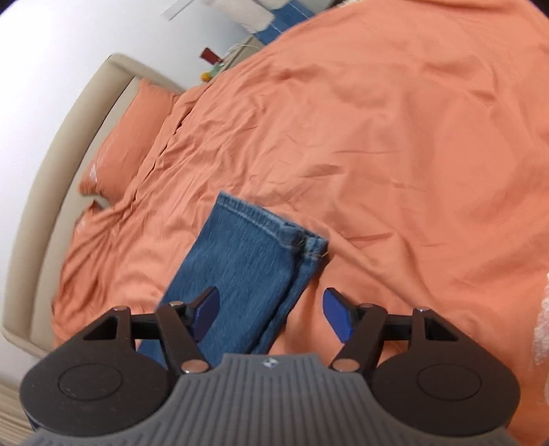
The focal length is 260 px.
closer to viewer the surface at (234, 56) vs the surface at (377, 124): surface at (377, 124)
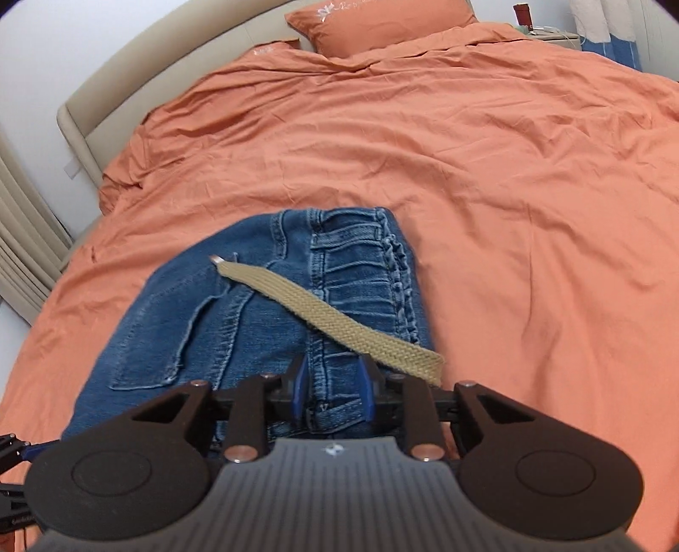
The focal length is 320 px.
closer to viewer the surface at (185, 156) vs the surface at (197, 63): surface at (185, 156)
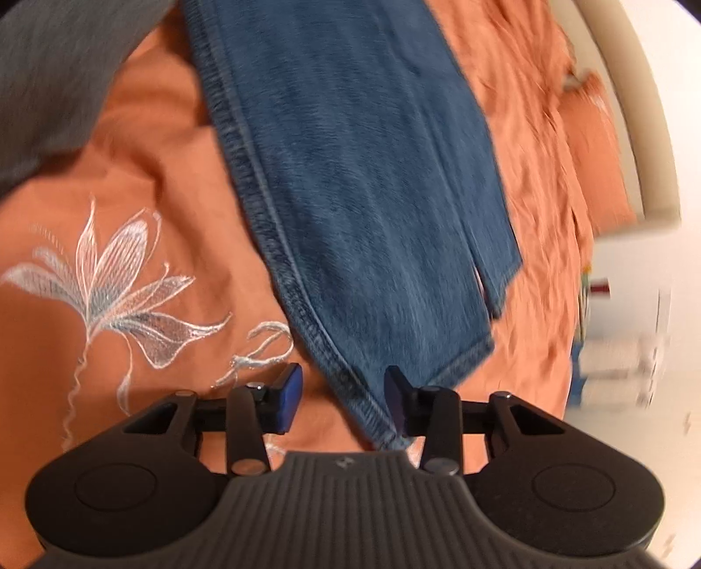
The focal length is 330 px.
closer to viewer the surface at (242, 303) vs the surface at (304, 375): surface at (242, 303)
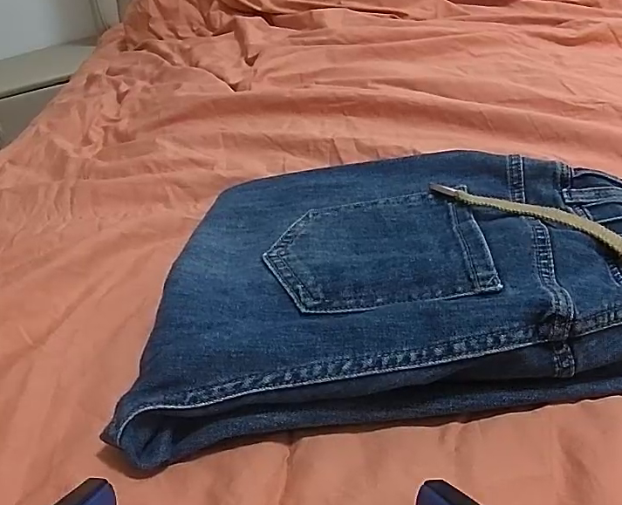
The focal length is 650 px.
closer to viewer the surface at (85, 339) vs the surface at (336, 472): surface at (336, 472)
